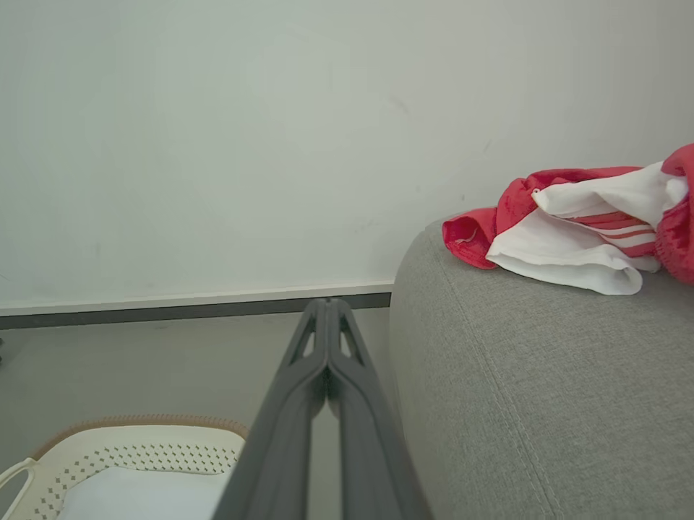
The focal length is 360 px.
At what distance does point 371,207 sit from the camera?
0.706 m

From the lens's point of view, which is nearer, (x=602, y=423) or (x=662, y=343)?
(x=602, y=423)

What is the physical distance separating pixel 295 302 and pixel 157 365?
0.323 meters

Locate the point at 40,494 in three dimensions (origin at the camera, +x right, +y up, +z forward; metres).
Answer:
(-0.377, -0.288, 0.380)

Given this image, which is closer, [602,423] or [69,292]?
[602,423]

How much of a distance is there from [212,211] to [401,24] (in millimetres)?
458

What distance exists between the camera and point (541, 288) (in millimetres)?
296

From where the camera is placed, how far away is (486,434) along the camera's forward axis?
0.232 metres

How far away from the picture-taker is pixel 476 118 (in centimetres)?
62.7

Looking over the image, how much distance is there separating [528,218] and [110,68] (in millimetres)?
657

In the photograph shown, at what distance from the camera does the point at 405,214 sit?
2.352 feet

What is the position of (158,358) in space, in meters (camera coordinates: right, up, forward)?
(-0.409, -0.212, 0.729)

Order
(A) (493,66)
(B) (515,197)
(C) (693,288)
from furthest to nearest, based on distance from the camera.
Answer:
1. (A) (493,66)
2. (B) (515,197)
3. (C) (693,288)

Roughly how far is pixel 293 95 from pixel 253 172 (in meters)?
0.153

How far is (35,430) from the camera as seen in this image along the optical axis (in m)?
0.583

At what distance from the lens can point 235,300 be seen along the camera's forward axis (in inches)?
31.52

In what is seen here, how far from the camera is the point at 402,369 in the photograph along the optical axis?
412 mm

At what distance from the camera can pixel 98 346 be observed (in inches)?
30.30

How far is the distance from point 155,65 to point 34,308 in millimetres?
667

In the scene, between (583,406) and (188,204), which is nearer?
(583,406)

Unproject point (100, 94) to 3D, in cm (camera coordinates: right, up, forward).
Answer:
(-41.5, 27.8, 58.4)

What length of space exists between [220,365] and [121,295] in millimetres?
314

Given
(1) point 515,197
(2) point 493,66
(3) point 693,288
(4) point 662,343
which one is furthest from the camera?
(2) point 493,66
